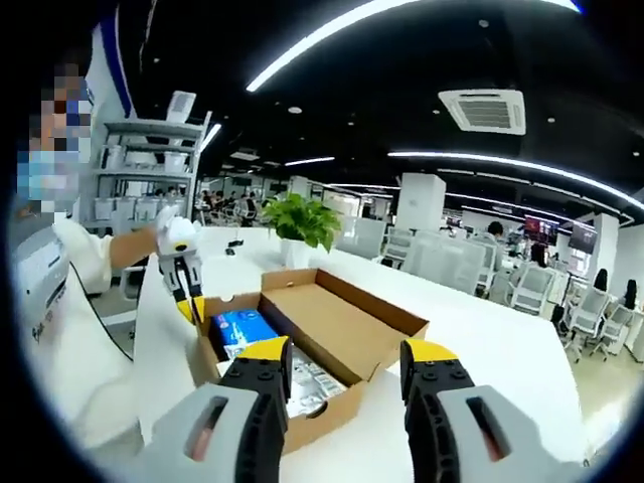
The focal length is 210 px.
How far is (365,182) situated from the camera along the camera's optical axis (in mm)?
5378

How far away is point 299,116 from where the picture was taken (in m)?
3.278

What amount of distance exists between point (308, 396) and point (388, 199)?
540.1 centimetres

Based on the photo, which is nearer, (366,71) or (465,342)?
(465,342)

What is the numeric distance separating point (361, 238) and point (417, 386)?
2.092m

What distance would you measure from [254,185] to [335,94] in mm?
3799

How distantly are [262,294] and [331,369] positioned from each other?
22.5 centimetres

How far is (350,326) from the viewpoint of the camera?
0.350 m

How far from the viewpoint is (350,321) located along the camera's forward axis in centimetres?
36.9

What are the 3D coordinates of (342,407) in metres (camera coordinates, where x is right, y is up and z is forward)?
(0.004, -0.196, 0.201)

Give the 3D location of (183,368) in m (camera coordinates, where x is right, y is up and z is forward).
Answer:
(-0.263, -0.209, 0.237)

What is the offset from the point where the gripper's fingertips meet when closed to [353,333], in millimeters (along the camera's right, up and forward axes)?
(12, -91, 202)

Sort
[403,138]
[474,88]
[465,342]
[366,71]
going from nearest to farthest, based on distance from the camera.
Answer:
[465,342] < [474,88] < [366,71] < [403,138]

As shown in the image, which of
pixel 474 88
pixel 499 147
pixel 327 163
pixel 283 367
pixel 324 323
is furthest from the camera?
pixel 327 163

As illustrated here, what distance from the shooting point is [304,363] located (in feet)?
0.876

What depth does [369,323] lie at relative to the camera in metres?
0.369

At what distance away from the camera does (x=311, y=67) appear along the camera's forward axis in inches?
74.51

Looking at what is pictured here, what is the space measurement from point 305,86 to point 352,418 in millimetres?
3264

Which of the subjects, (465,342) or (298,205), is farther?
(298,205)

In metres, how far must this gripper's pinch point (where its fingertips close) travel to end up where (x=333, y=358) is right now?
0.167

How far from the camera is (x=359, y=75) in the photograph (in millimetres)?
1958

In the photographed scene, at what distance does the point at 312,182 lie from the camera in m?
5.571

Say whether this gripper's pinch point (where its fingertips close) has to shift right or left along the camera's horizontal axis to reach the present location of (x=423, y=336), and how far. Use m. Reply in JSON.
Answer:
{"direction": "right", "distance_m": 0.129}

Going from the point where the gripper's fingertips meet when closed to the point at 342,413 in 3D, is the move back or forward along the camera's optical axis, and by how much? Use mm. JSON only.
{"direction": "forward", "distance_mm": 80}

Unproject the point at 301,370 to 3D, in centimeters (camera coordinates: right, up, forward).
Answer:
(-5.2, -17.2, 24.9)

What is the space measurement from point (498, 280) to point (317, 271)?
2830 millimetres
